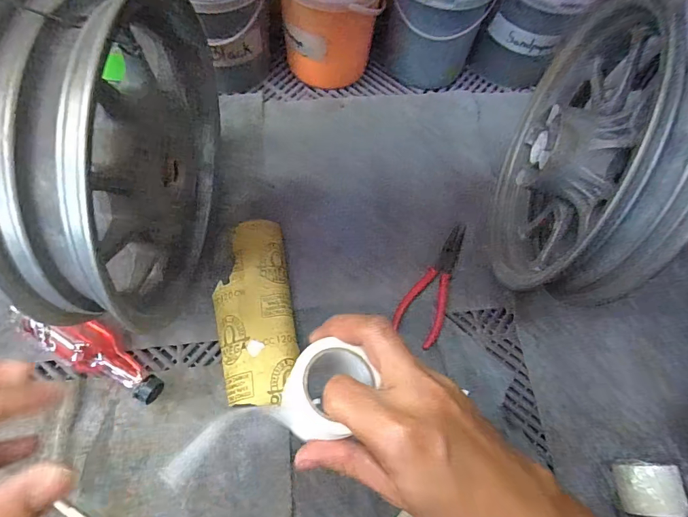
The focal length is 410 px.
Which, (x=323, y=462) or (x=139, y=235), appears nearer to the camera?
(x=323, y=462)

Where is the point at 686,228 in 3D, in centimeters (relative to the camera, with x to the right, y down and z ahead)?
(28.5, -2.5, 33.9)

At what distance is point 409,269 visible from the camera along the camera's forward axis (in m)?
0.581

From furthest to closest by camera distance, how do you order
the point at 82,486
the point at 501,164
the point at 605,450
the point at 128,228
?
the point at 501,164, the point at 605,450, the point at 82,486, the point at 128,228

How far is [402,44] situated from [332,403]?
0.675m

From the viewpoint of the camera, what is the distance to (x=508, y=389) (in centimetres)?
53.6

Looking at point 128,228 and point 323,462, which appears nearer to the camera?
point 323,462

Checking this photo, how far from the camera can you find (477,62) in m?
0.730

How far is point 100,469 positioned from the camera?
0.453 m

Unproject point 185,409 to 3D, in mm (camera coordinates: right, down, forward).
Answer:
(-189, 181, 487)

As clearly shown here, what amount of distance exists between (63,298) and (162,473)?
24.4 centimetres

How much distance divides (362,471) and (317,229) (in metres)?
0.394

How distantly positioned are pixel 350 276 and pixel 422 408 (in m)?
0.365

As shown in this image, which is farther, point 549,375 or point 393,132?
point 393,132

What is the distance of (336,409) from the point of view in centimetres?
21.7

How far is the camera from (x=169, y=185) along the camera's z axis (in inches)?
16.25

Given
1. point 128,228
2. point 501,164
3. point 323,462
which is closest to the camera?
point 323,462

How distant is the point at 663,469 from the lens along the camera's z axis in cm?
45.2

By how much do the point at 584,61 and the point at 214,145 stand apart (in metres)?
0.496

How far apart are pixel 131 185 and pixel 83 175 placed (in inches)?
3.74

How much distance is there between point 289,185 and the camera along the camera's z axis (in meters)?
0.610

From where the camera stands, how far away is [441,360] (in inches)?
20.73

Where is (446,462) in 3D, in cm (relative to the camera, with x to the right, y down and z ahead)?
(5.1, 10.1, 20.2)
